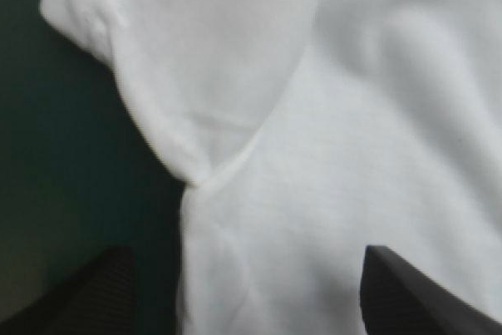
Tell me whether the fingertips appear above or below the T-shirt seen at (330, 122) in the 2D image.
below
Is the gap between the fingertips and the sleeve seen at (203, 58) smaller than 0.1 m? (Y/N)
Y
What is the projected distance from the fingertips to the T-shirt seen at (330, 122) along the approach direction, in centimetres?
3.3 cm
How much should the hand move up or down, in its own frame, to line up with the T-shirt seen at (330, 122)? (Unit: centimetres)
3.7 cm up
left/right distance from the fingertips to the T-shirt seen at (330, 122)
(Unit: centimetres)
2.7 cm to the right
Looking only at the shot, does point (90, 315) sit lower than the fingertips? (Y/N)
Y
